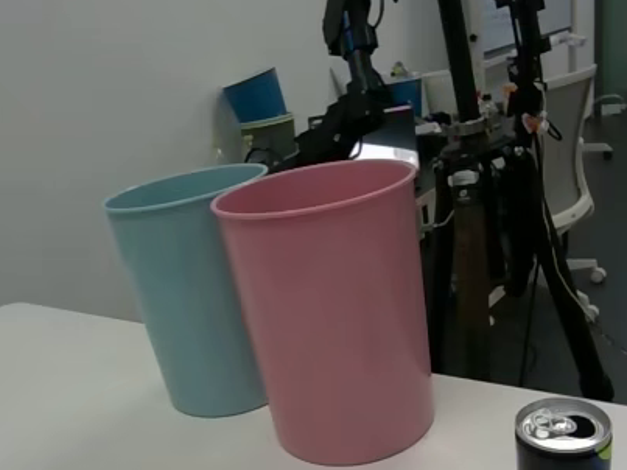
- Viewed in portrait after an anticlockwise quarter-turn, does the silver lid lie toward the bottom or top?
Options: bottom | top
- top
- If x were measured leftward from the right edge, which of the silver lid and the image centre would have the higher x, the centre or the object?
Options: the object | the centre
- the centre
